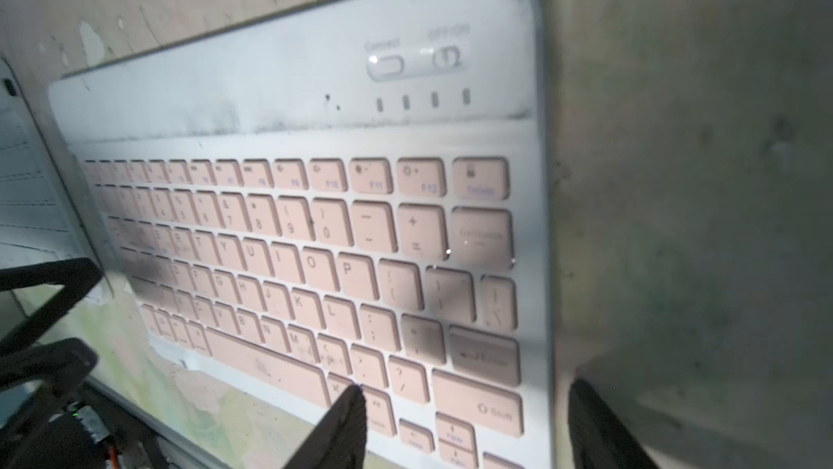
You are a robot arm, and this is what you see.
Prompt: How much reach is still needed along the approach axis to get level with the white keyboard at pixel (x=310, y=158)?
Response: about 4.0 cm

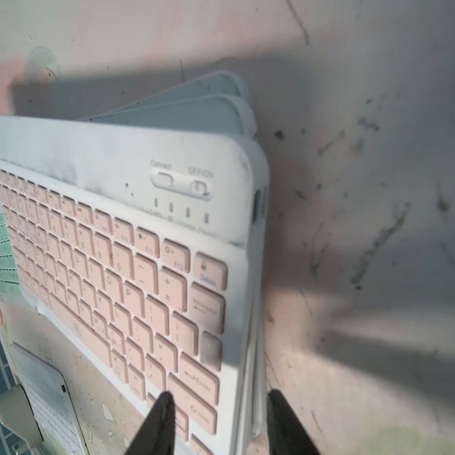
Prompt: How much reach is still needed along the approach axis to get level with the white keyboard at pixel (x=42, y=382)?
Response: about 20.8 cm

